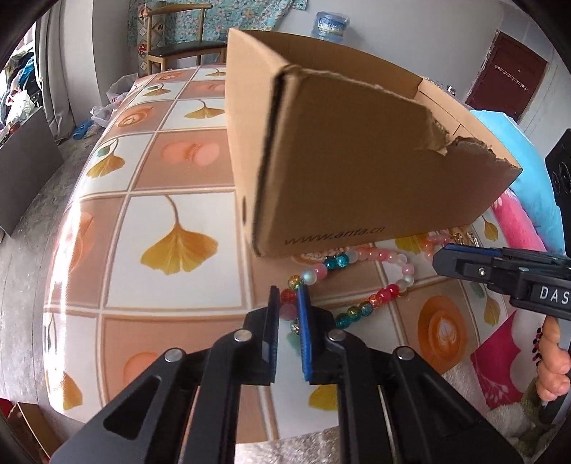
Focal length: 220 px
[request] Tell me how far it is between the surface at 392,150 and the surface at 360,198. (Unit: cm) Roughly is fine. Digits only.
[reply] 3
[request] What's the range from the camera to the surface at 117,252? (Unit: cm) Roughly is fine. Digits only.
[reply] 12
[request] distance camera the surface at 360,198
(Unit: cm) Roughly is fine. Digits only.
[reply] 11
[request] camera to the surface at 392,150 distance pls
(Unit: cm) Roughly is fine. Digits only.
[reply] 9
